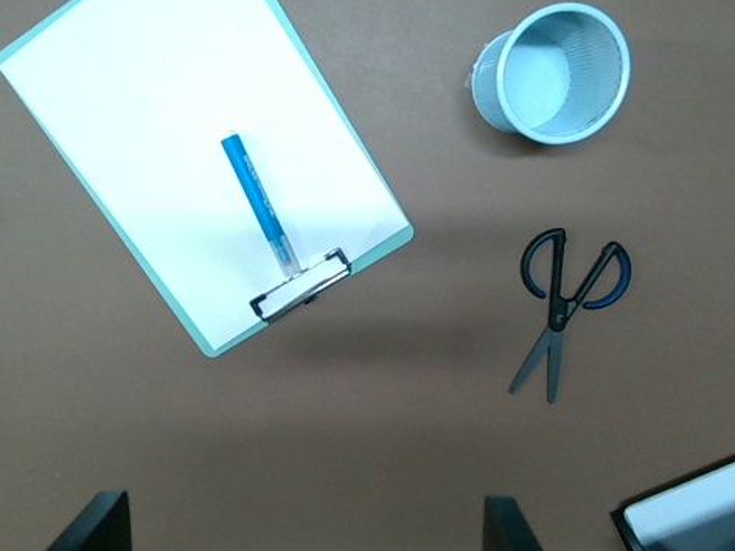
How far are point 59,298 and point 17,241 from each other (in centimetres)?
6.1

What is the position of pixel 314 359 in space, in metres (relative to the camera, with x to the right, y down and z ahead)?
(-0.049, 0.078, 0.554)

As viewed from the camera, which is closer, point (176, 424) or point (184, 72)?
point (184, 72)

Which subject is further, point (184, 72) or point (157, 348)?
point (157, 348)

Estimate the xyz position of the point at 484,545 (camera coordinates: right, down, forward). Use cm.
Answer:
(2.9, 6.6, 14.6)

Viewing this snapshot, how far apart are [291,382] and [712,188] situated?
1.344 ft

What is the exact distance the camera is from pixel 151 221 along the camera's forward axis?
0.52m

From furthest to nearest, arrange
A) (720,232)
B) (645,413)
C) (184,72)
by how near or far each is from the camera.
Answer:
(645,413), (720,232), (184,72)

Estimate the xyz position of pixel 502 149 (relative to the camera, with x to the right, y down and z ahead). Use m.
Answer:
(0.114, -0.106, 0.515)

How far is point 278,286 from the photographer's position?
532 mm

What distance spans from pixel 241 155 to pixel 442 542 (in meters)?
0.42

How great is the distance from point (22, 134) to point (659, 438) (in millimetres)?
642

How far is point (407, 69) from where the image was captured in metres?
0.50

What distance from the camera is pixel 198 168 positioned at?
51.0 centimetres

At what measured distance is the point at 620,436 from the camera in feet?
1.90

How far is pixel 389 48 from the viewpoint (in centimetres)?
49.4

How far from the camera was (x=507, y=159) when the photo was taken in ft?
1.69

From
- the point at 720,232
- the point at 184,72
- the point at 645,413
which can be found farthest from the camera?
the point at 645,413

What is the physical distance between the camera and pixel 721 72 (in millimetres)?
504

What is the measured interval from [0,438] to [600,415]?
22.75 inches

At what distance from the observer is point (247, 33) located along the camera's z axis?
0.49 m

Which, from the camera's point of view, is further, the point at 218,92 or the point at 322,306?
the point at 322,306

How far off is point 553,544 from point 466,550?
88mm
